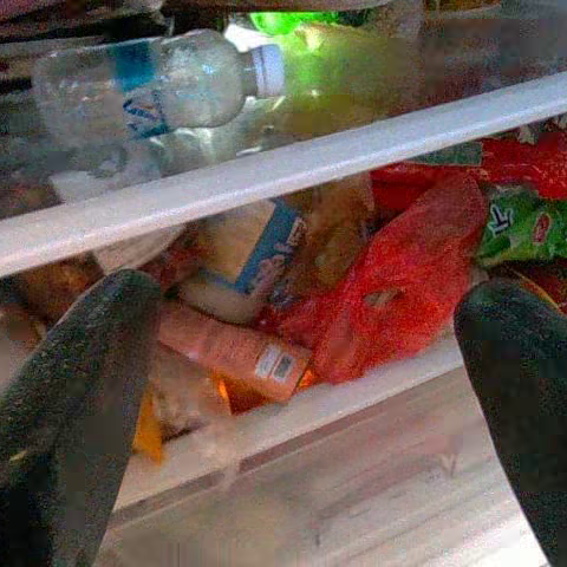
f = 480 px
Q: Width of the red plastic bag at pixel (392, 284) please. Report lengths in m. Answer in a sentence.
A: To fit around the red plastic bag at pixel (392, 284), the fingers should spread 0.086 meters.
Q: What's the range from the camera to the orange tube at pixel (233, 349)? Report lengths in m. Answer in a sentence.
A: Measured from the camera, the orange tube at pixel (233, 349) is 0.363 meters away.
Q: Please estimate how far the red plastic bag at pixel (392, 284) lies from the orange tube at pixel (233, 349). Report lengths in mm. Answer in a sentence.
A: The orange tube at pixel (233, 349) lies at a distance from the red plastic bag at pixel (392, 284) of about 129 millimeters.
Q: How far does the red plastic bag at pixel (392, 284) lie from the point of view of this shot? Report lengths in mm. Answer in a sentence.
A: In this image, the depth of the red plastic bag at pixel (392, 284) is roughly 360 millimeters.
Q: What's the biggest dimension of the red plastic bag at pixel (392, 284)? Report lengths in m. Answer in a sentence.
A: The actual length of the red plastic bag at pixel (392, 284) is close to 0.173 meters.
